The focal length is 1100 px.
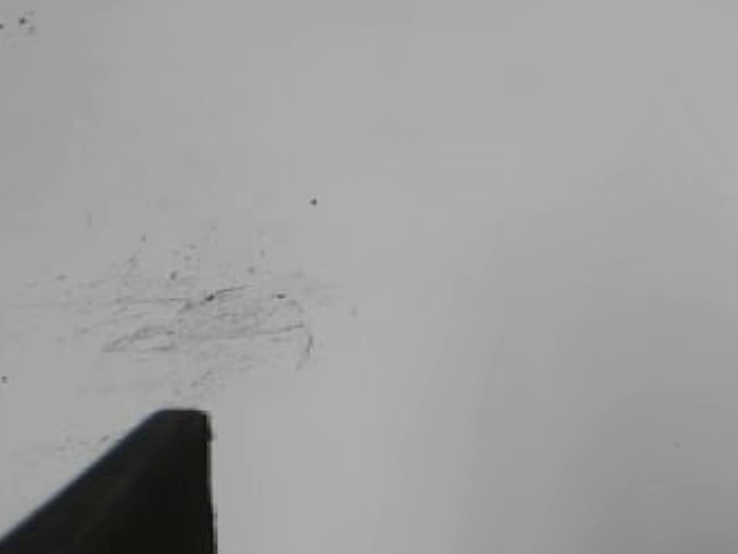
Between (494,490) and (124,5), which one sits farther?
(124,5)

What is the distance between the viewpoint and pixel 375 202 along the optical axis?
0.44 metres

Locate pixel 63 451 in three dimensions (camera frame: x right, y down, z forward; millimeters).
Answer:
(-102, 59, 391)

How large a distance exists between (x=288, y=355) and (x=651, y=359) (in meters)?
0.13

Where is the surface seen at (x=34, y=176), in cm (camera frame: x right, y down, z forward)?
(-13.2, -4.1, 46.3)

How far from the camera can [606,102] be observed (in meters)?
0.46

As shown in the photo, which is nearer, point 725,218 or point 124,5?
point 725,218

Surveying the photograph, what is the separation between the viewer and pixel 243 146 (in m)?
0.46

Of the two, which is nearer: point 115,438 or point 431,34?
point 115,438

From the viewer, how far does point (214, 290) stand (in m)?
0.42

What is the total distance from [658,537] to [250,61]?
0.27 meters

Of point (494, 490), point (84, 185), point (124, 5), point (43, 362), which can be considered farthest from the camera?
point (124, 5)

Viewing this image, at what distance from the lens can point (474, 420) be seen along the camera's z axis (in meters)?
0.38

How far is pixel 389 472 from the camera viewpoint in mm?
375

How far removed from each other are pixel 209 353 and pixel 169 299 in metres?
0.03

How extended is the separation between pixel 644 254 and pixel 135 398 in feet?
0.64

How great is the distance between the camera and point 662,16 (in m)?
0.49

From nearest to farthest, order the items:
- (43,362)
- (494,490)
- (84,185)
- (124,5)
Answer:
(494,490), (43,362), (84,185), (124,5)

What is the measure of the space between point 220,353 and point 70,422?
54mm

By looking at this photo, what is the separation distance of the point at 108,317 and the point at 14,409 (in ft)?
0.15

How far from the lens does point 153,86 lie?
48.7cm

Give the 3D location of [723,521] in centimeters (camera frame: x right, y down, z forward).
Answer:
(11.6, 8.1, 35.2)

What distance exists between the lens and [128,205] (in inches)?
17.74
